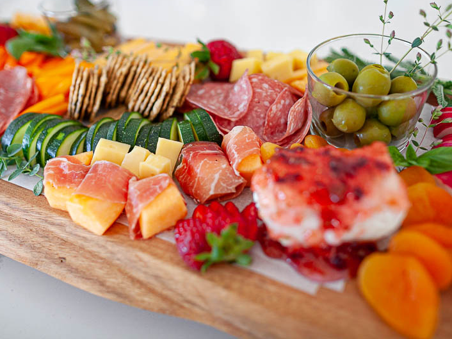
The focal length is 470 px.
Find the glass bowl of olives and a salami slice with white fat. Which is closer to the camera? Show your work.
Glass bowl of olives: pixel (368, 89), depth ≈ 25.4 cm
Salami slice with white fat: pixel (223, 97), depth ≈ 33.4 cm
Compare the depths: 25.4 < 33.4
Closer: glass bowl of olives
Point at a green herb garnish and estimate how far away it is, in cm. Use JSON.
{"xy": [4, 162], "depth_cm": 29.6}
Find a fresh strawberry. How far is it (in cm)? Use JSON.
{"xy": [216, 235], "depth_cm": 23.5}
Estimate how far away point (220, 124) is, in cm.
31.1
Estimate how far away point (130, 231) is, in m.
0.25
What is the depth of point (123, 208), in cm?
26.0
